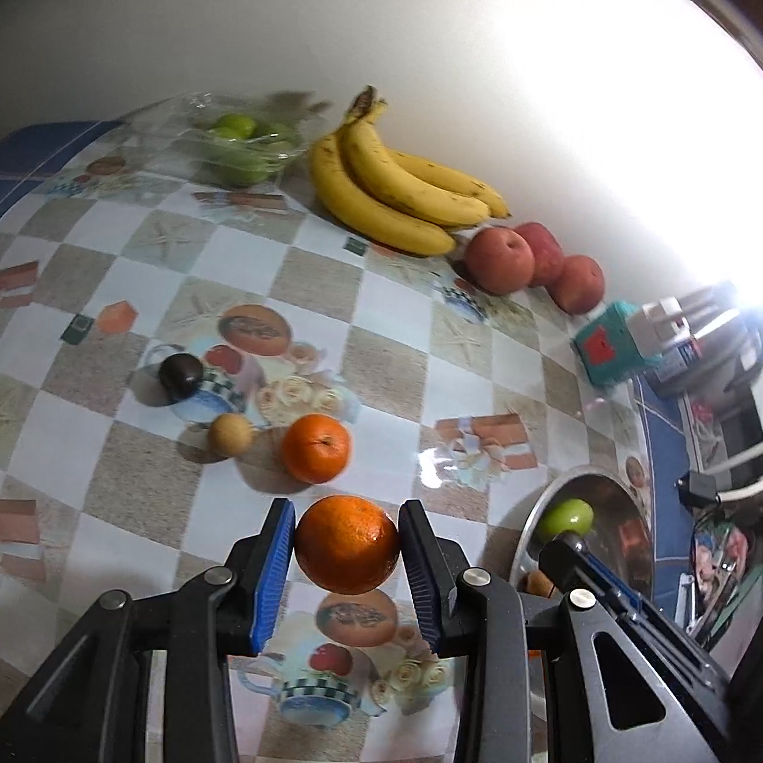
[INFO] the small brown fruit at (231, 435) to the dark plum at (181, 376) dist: 4.7 centimetres.
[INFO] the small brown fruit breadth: 2.7 centimetres.
